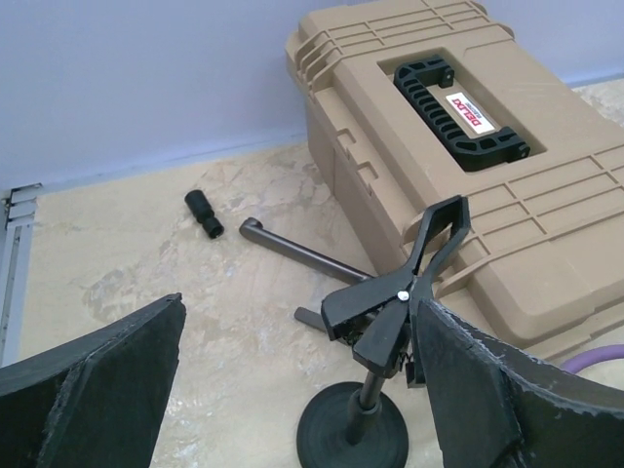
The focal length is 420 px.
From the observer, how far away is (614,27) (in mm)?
693

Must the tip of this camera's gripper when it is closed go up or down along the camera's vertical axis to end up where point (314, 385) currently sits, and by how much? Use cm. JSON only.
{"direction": "down", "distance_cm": 13.6}

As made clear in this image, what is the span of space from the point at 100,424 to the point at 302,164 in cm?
56.7

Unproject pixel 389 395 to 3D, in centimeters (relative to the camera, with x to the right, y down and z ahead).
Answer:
(8.2, 17.0, 43.7)

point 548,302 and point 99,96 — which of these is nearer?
point 548,302

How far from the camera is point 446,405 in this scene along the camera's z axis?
0.369ft

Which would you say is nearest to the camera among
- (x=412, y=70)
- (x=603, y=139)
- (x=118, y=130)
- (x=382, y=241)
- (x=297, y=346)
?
(x=603, y=139)

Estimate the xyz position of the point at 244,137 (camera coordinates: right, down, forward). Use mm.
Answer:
(-106, -150, 662)

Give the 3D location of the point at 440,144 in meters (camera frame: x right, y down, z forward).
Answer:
(0.107, -0.074, 0.345)

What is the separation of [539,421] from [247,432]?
40.4cm

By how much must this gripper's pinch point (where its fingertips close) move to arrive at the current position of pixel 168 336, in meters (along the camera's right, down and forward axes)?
(-0.041, 0.007, -0.016)

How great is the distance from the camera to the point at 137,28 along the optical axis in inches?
19.77

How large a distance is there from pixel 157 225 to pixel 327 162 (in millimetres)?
245

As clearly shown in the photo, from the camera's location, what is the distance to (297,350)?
0.468 metres

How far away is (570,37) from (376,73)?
495mm

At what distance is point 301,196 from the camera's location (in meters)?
0.600

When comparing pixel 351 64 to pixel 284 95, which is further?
pixel 284 95

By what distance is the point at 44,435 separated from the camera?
7.2cm

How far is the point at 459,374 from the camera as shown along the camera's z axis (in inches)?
4.02

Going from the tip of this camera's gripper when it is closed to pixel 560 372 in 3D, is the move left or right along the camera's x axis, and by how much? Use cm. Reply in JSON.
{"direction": "right", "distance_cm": 5.5}

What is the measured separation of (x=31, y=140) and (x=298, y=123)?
37.7 cm

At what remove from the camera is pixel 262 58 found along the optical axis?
1.879ft

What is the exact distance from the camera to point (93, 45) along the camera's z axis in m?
0.504

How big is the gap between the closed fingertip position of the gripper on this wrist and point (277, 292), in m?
0.367

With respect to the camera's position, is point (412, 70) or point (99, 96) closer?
point (412, 70)

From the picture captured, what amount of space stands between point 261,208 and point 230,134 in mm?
147

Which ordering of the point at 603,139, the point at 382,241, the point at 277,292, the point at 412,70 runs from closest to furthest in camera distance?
the point at 603,139 → the point at 412,70 → the point at 382,241 → the point at 277,292
